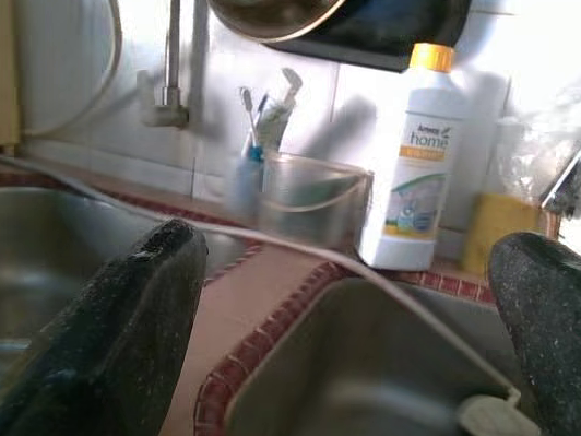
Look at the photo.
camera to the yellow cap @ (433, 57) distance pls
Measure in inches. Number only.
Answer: 16.6
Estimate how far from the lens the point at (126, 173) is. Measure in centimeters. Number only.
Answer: 68.3
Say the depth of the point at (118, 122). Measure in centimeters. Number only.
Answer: 66.9
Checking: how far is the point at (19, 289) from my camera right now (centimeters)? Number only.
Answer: 62.0
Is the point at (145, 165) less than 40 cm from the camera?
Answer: no
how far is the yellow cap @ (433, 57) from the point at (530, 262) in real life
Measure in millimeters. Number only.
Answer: 387
